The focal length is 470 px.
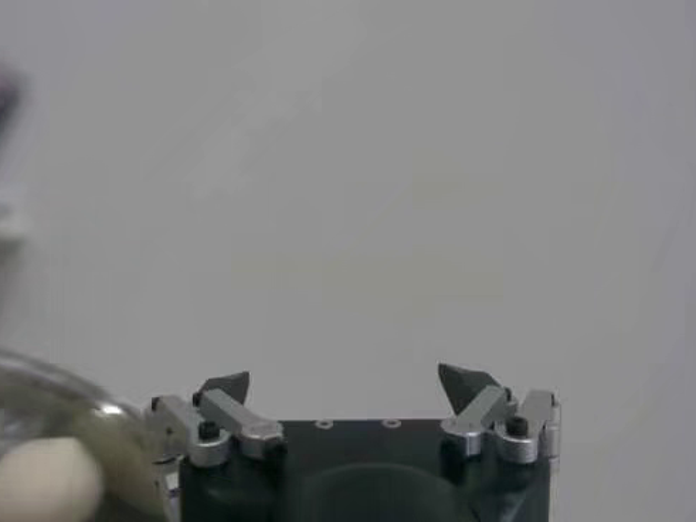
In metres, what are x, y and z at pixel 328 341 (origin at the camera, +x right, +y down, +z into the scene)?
(-0.024, 0.095, 0.550)

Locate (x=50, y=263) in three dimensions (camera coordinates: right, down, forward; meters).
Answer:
(-0.501, 0.004, 0.757)

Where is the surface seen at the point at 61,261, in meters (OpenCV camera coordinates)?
(-0.476, 0.001, 0.748)

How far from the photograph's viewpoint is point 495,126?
0.552m

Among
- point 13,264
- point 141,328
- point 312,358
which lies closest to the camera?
point 312,358

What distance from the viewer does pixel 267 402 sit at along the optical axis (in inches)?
22.07

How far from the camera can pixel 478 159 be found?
21.57 inches

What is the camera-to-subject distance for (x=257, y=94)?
0.692 m

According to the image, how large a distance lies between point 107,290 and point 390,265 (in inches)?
17.60

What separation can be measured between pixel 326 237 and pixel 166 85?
0.421 meters

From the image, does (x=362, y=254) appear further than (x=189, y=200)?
No

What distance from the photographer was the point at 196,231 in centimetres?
66.4

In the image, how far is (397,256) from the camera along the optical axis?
0.547 m

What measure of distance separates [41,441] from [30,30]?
3.246 ft

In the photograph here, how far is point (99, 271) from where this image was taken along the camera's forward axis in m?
0.711

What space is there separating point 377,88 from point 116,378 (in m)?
0.541

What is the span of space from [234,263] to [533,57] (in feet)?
1.473

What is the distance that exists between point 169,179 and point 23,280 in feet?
1.085

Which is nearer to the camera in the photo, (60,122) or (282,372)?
(282,372)

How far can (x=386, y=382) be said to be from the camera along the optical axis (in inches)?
20.18

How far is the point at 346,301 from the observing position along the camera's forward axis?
555mm

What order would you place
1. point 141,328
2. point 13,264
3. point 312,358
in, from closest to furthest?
point 312,358 < point 141,328 < point 13,264

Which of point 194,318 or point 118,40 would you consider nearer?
point 194,318
